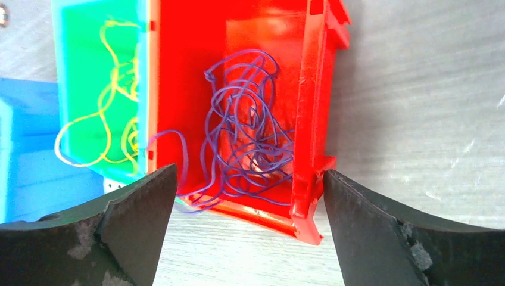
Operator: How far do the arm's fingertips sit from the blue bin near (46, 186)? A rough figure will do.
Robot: 10 in
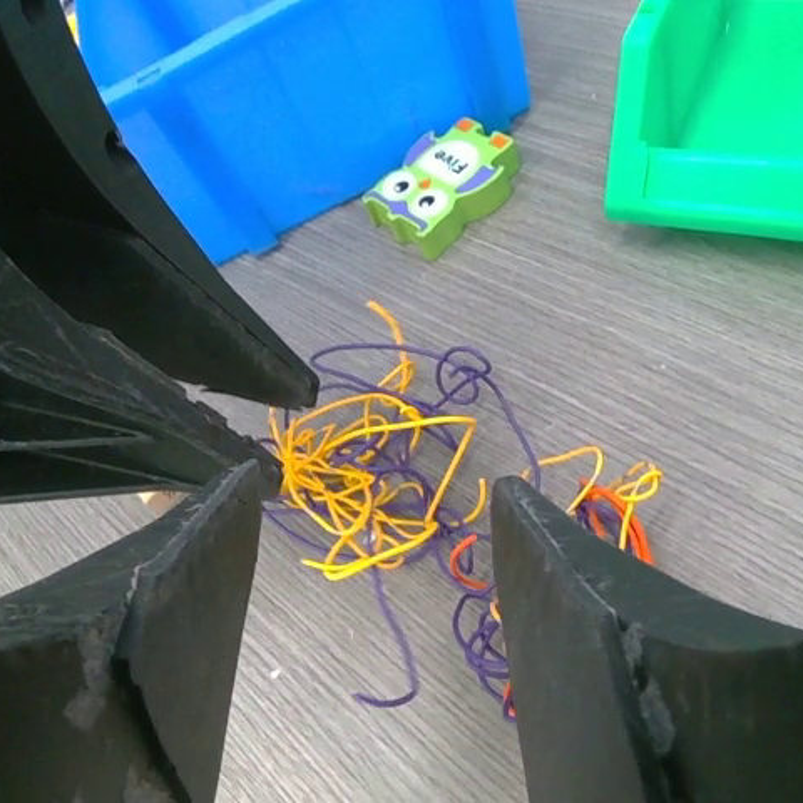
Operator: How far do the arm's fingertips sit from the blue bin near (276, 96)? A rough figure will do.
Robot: 9 in
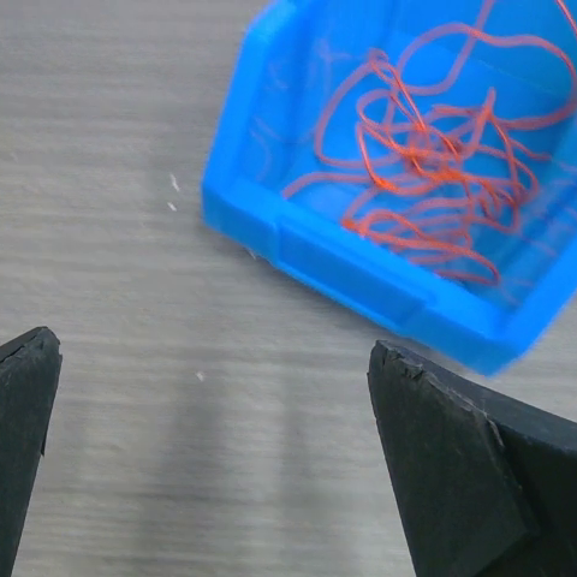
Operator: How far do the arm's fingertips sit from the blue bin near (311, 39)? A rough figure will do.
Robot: 6 in
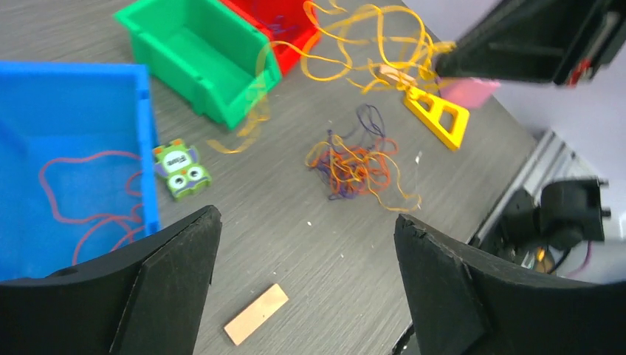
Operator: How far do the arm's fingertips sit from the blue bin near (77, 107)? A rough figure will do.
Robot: 13 in
